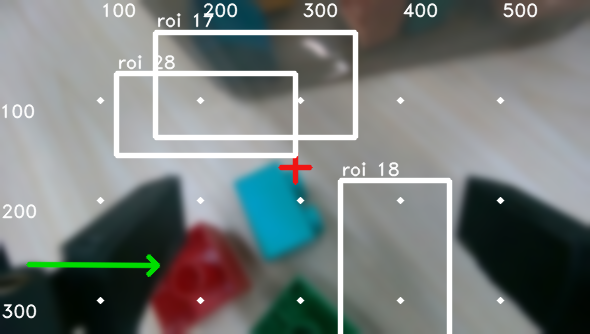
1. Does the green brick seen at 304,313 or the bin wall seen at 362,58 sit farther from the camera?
the bin wall
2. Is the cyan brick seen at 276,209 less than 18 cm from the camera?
yes
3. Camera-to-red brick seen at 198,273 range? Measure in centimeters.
11.9 cm
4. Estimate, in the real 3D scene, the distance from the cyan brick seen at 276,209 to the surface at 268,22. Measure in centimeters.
6.6 cm
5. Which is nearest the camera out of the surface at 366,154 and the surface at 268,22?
the surface at 268,22
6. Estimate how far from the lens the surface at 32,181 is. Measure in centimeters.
16.4 cm
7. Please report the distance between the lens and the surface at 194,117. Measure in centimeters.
16.3 cm
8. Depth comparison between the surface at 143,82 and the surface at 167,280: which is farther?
the surface at 143,82
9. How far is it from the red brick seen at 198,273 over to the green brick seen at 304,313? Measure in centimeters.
4.4 cm
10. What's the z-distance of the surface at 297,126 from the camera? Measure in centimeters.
15.2 cm
